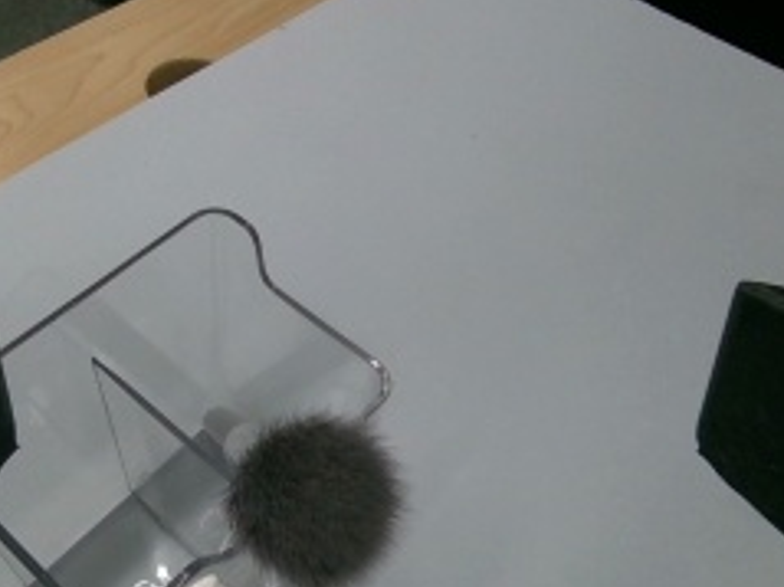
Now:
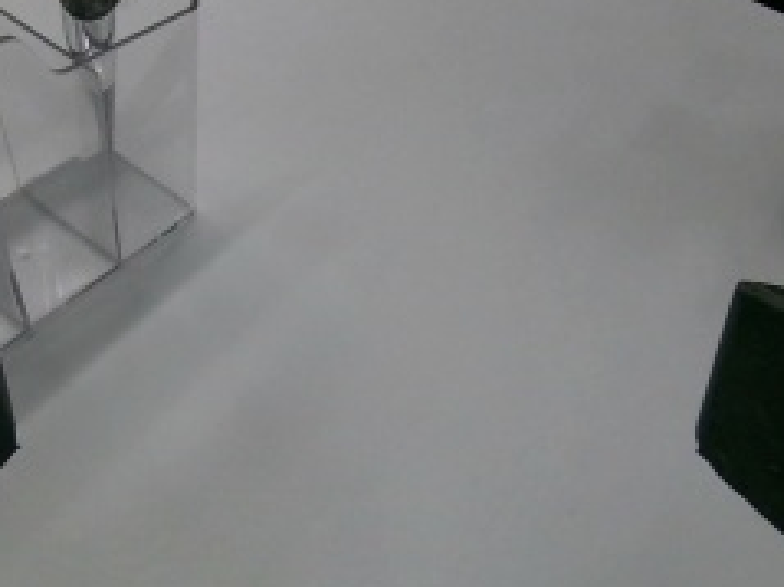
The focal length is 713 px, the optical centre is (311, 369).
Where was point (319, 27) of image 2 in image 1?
[458, 218]
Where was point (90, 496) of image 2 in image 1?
out of view
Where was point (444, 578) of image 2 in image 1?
out of view
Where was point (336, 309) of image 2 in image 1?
out of view
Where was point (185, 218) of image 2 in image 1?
hidden
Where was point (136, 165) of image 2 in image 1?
hidden
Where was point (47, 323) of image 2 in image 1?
out of view
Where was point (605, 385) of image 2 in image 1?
out of view
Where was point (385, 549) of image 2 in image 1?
out of view
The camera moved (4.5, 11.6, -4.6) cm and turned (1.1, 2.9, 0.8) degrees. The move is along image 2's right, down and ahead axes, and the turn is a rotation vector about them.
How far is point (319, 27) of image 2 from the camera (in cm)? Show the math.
In image 1: (458, 218)
Lens distortion: small
Corrected for the turn = (458, 218) rotated by (-1.1, -2.9, -0.8) degrees = (418, 232)
Parallax in y = 232 - 27 = 205 px
Pixels from centre = 232 - 369 = -137 px
Depth = (focal length * move down - pixels from centre * move ahead) / parallax = (713 * 11.6 - (-137) * (-4.6)) / 205 = (8270.8 - 630.2) / 205 = 7640.6 / 205 = 37.3 cm
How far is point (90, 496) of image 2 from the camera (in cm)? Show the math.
In image 1: out of view, so can't triangulate
Depth ~ 20.9 cm
